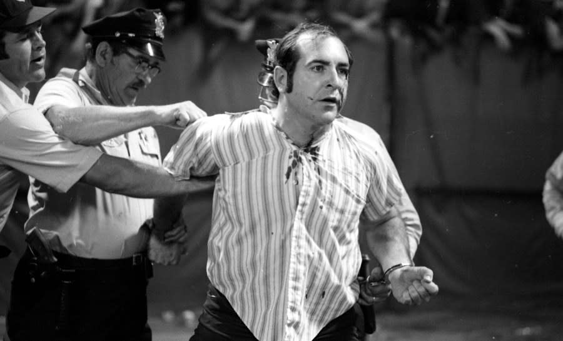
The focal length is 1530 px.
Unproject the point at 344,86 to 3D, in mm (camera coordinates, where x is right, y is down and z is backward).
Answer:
(193, -257, -4664)

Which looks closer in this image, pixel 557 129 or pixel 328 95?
pixel 328 95

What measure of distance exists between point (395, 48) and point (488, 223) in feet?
4.65

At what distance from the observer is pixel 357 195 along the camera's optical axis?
15.5ft

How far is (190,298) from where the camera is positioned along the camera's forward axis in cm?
1019

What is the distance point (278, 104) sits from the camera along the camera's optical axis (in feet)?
16.3

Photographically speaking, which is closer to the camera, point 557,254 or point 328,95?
point 328,95

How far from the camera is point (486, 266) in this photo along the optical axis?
10.9 metres

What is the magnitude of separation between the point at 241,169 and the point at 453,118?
20.9 ft

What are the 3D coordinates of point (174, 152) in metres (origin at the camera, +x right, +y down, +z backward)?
(-0.35, -0.06, -4.96)

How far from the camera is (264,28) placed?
1026 cm

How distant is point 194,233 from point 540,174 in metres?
2.54

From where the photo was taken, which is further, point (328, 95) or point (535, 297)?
point (535, 297)

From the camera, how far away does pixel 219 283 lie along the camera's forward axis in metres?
4.64

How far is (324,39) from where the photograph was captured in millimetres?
4625

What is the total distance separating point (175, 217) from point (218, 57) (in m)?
4.42

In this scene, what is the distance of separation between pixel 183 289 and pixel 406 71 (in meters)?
2.20

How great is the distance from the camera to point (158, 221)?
5.83 metres

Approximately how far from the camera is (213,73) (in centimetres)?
1021

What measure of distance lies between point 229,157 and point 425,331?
233 inches

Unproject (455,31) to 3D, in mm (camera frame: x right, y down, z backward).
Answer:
(1231, -985, -10883)
